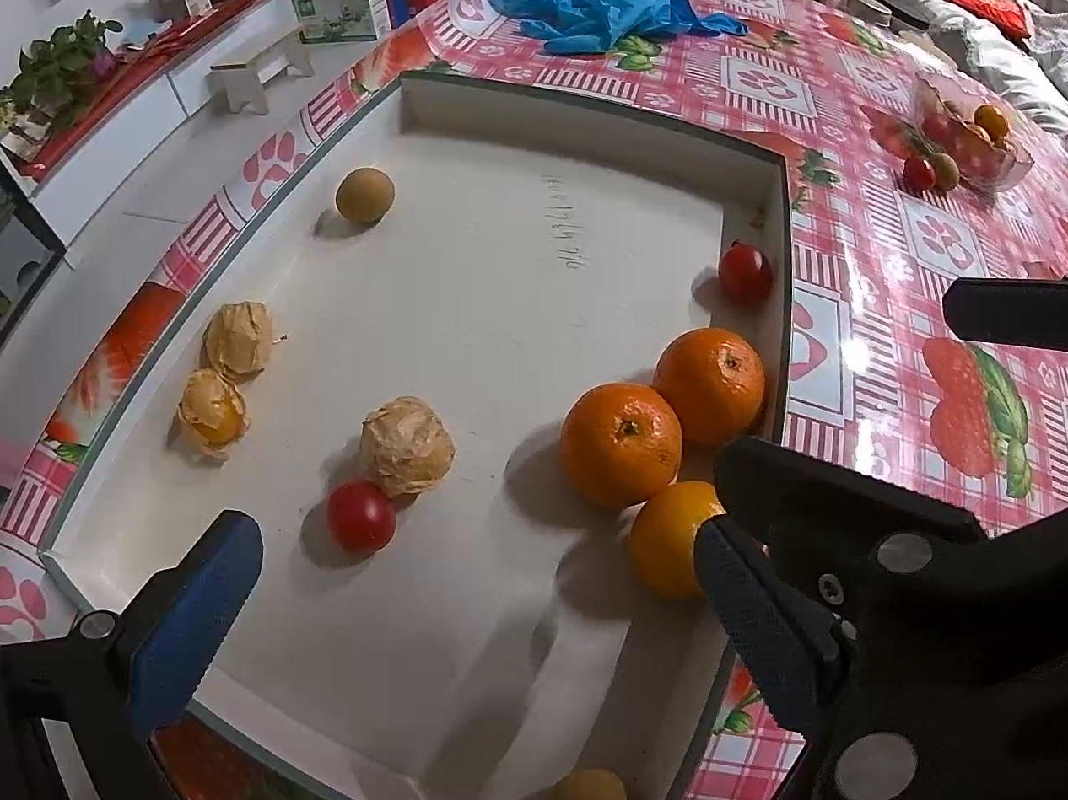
the orange near 622,437 broader than 3 inches Nope.
Range to the red tomato near 359,513? 5.8 inches.
How far is the orange near 622,437 from me, looking through this camera? 5.5 inches.
